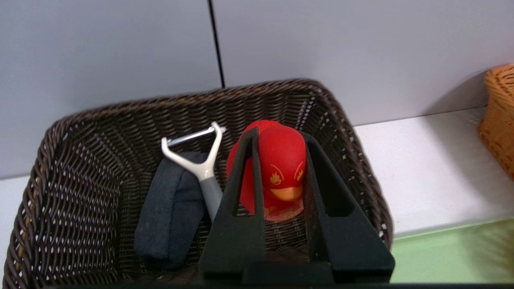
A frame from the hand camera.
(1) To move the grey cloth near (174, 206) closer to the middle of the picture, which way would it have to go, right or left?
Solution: Right.
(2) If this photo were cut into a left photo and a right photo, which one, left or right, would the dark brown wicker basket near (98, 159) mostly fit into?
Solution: Left.
